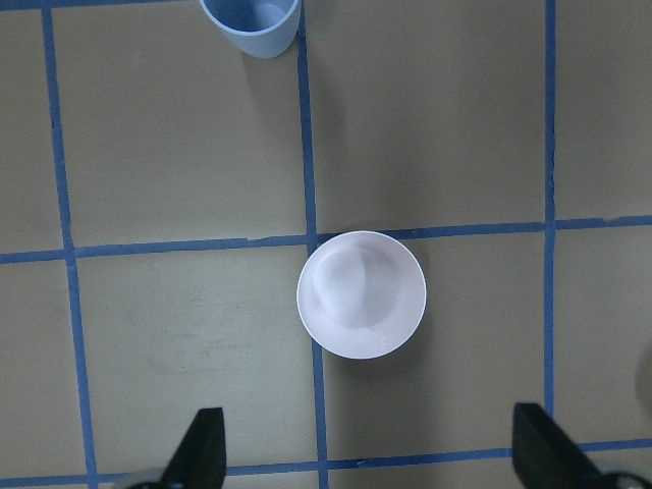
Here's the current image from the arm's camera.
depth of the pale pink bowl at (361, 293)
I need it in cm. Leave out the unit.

48.3

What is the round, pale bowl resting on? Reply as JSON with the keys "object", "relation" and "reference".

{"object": "pale bowl", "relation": "on", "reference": "beige surface with blue grid lines"}

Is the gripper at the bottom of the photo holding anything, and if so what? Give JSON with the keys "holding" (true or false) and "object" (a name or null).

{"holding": false, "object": null}

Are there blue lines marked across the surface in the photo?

Yes, blue lines cross the surface.

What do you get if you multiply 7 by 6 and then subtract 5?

Thirty-seven (37)

